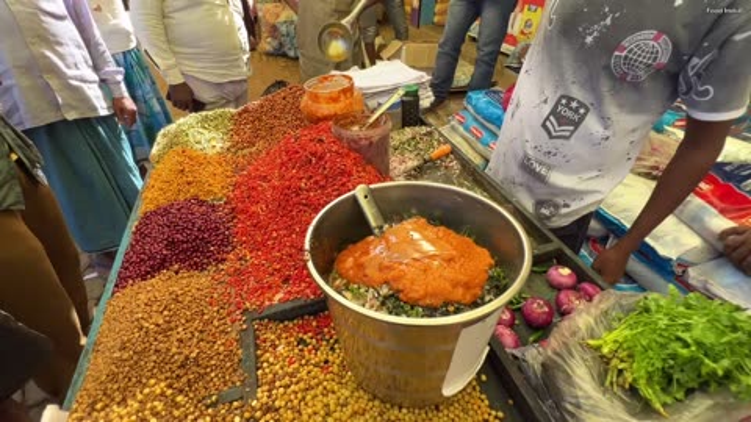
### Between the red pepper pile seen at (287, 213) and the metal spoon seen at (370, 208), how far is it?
29.9 cm

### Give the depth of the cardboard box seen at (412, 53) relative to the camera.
301.2 cm

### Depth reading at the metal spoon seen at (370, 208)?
72.3 cm

